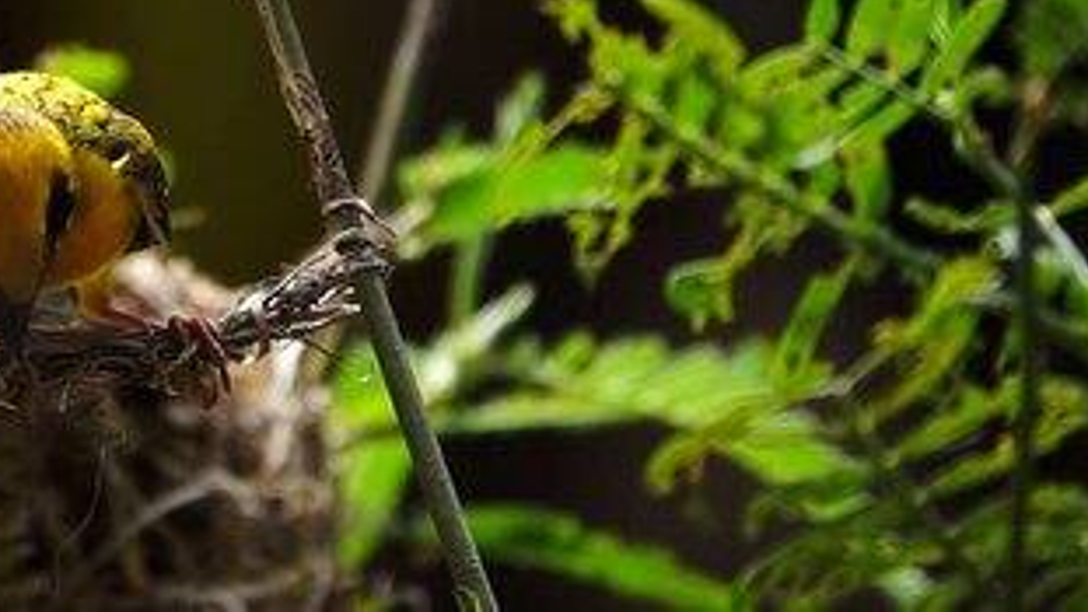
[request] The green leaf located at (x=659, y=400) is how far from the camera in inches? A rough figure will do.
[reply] 44
